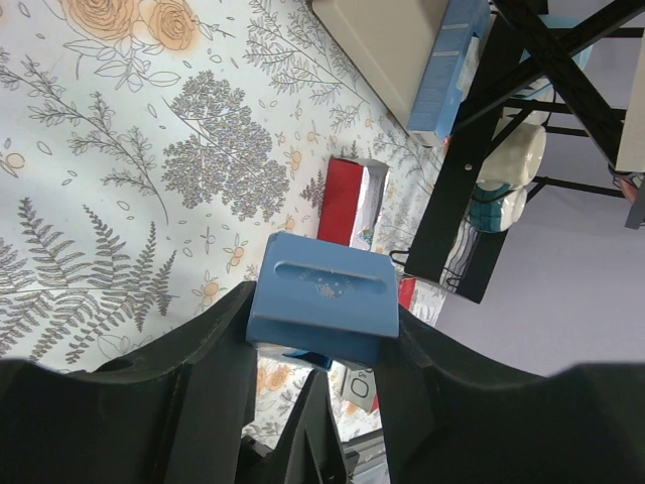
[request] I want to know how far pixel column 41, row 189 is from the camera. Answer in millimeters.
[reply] 203 mm
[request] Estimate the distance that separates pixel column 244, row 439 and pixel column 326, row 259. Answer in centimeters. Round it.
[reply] 25 cm
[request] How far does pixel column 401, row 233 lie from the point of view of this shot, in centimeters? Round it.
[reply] 54 cm
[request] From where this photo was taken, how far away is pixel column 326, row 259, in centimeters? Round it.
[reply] 12 cm
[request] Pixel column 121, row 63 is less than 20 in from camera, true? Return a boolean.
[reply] True
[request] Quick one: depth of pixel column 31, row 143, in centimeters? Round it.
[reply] 19 cm
